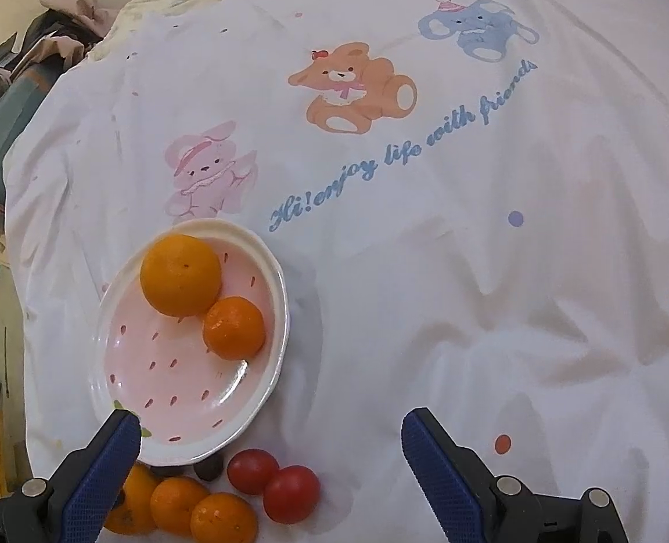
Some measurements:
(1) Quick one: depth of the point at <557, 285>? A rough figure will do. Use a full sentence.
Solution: The camera is separated from the point at <557, 285> by 18cm.
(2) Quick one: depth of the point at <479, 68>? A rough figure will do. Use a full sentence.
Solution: The camera is separated from the point at <479, 68> by 26cm.
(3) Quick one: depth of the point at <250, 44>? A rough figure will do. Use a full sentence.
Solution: The camera is separated from the point at <250, 44> by 40cm.
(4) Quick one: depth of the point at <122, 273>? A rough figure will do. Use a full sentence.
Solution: The camera is separated from the point at <122, 273> by 29cm.
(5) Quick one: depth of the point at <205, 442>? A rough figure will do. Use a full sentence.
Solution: The camera is separated from the point at <205, 442> by 20cm.
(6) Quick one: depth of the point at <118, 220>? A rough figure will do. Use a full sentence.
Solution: The camera is separated from the point at <118, 220> by 34cm.
